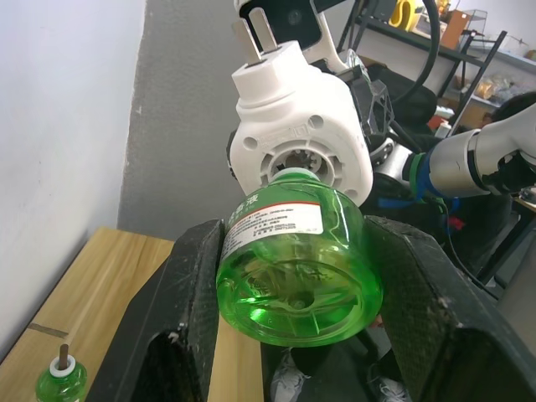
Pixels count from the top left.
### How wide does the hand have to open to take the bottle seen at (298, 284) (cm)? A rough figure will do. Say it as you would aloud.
four centimetres

